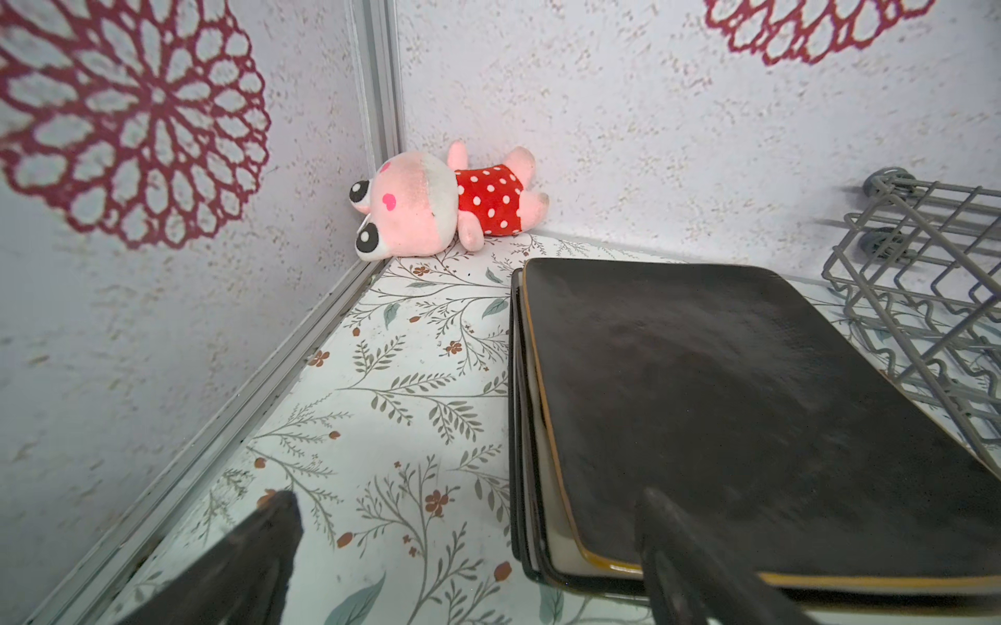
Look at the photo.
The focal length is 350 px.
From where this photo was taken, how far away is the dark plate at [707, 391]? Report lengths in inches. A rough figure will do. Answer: 8 inches
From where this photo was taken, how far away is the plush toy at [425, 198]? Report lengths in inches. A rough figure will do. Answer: 13 inches
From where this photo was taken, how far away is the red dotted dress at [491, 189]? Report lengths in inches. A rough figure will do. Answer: 14 inches
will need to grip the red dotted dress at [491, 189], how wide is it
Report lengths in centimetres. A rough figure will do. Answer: 6 centimetres
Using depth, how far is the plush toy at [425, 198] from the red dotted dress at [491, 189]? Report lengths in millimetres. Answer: 74 millimetres
